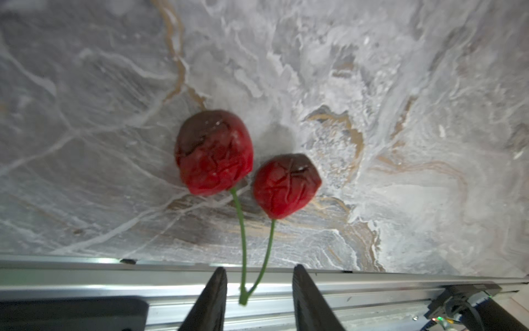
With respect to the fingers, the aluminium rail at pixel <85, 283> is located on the left.
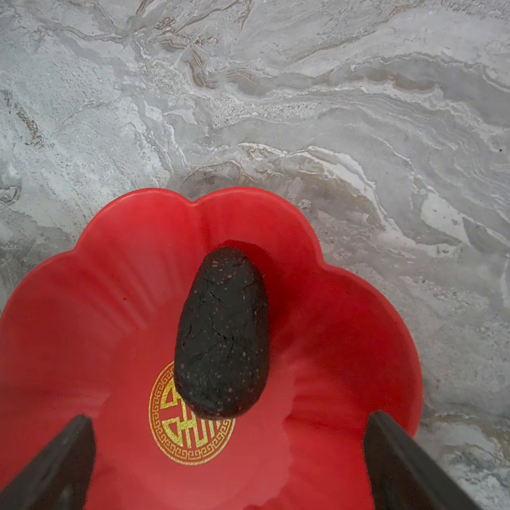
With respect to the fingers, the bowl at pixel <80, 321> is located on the left.
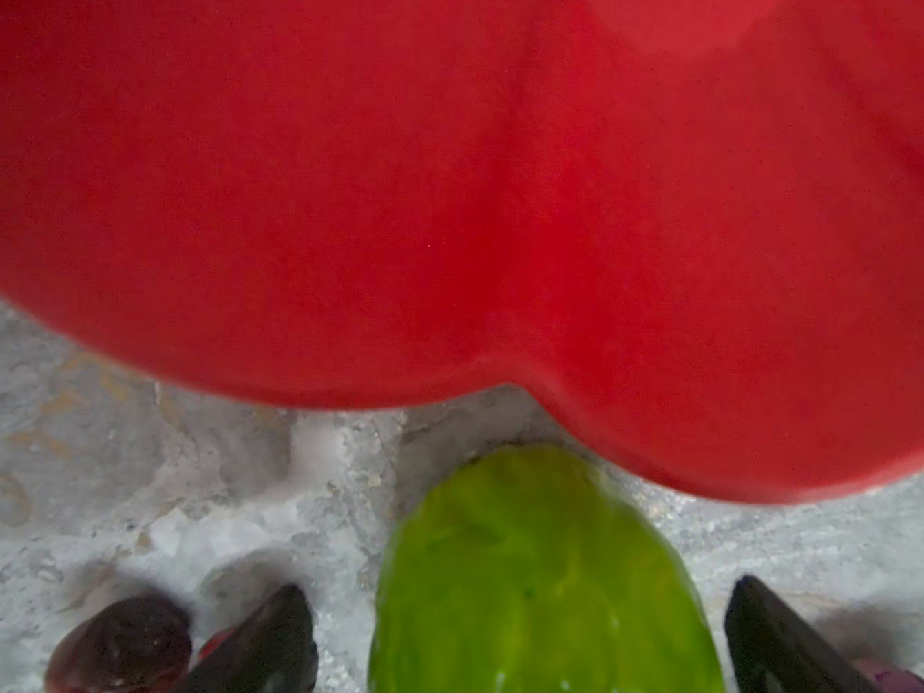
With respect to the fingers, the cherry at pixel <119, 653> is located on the left.
